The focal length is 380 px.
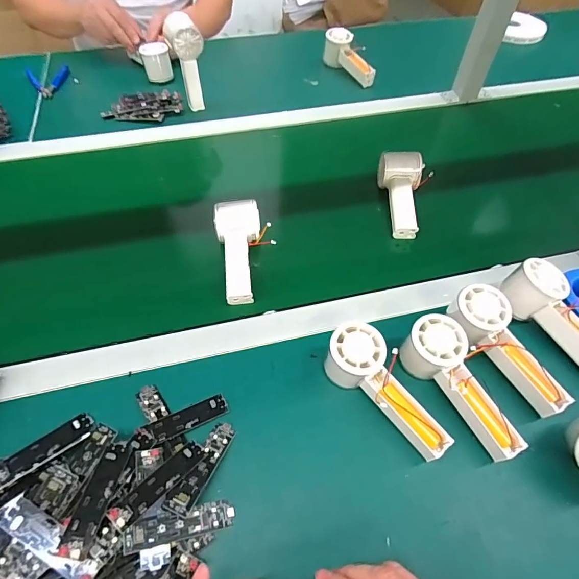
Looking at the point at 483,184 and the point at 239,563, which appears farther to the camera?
the point at 483,184

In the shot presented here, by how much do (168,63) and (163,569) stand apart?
877mm

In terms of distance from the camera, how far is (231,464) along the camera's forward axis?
0.376m

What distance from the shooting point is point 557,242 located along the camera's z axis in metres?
0.822

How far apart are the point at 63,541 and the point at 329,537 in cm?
22.5

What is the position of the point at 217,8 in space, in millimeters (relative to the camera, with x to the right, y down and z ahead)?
(-199, -773, 1056)

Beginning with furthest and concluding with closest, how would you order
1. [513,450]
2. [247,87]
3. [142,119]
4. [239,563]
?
[247,87], [142,119], [513,450], [239,563]

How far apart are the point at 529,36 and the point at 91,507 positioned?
1.340 meters

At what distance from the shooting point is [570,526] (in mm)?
359

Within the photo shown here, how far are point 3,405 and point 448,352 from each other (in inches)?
18.43

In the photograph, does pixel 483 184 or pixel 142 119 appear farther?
pixel 483 184

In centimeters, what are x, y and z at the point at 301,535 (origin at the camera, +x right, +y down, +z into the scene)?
(1.1, 23.0, 35.8)

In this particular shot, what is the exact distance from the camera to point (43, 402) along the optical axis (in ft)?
1.346

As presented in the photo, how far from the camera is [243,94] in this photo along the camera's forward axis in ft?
2.676

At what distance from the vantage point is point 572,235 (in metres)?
0.799

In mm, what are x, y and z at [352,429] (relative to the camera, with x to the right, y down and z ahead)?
(66, 147, 403)

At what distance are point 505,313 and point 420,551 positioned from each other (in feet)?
0.828

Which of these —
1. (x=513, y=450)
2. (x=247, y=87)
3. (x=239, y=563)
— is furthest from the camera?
(x=247, y=87)

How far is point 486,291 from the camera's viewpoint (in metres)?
0.432

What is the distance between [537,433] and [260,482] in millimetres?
292

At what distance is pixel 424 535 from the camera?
0.353 m

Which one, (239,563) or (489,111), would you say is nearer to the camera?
(239,563)

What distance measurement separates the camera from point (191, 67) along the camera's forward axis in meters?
0.706
